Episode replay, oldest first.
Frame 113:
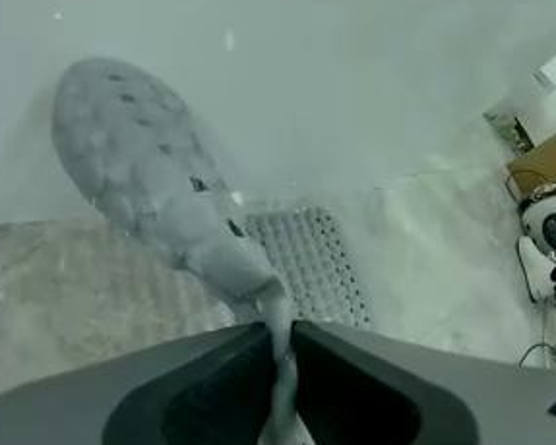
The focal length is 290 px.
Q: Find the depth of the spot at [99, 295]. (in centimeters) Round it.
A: Estimated at 37 centimeters.
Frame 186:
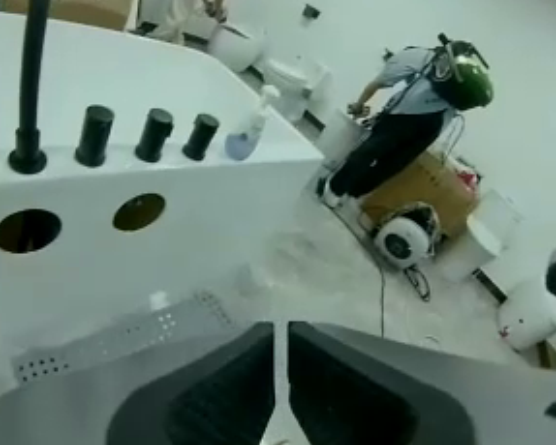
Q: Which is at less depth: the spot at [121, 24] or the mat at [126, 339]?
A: It's the mat at [126, 339].
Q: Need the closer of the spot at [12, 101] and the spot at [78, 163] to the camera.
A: The spot at [78, 163].
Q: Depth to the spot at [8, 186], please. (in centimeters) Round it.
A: 29 centimeters.
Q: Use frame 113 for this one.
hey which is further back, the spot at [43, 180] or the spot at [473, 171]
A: Farther: the spot at [473, 171]
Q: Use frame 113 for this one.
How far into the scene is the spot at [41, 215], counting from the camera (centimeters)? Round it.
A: I'd say 34 centimeters.
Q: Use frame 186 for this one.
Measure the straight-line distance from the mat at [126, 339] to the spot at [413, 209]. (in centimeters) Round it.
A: Just about 172 centimeters.
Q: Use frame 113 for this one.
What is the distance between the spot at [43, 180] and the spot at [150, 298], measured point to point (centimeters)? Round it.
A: Somewhere around 21 centimeters.
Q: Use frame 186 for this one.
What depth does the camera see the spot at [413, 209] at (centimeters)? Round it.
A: Roughly 181 centimeters from the viewpoint.
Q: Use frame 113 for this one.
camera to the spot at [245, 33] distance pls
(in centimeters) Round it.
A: Looks like 20 centimeters.
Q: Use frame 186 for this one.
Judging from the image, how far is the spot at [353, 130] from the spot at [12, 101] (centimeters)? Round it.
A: It's about 214 centimeters.
